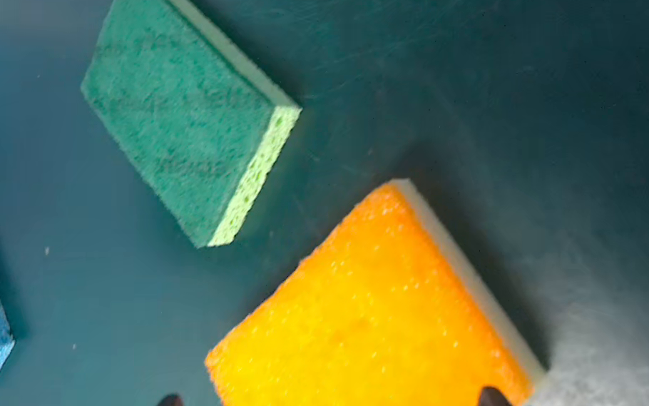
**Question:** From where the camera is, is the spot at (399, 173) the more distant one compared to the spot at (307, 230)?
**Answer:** no

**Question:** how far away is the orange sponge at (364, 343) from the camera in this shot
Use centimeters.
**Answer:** 16.5 centimetres

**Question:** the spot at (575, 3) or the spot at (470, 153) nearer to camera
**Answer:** the spot at (575, 3)

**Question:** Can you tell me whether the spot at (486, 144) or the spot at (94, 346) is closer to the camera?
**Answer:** the spot at (486, 144)

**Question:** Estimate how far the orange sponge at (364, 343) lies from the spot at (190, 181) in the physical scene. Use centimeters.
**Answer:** 9.8 centimetres

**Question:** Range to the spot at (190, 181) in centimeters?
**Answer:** 20.8 centimetres

